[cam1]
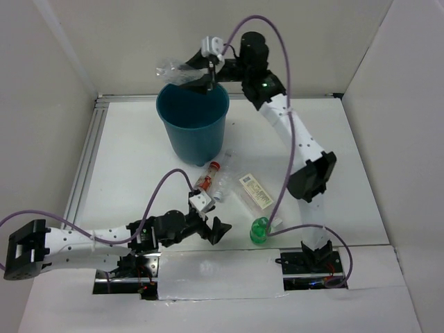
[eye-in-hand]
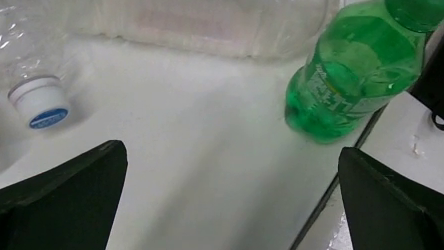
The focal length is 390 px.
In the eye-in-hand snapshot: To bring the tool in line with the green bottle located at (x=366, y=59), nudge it right.
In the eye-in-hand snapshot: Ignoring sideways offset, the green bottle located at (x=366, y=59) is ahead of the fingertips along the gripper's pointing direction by 8 cm.
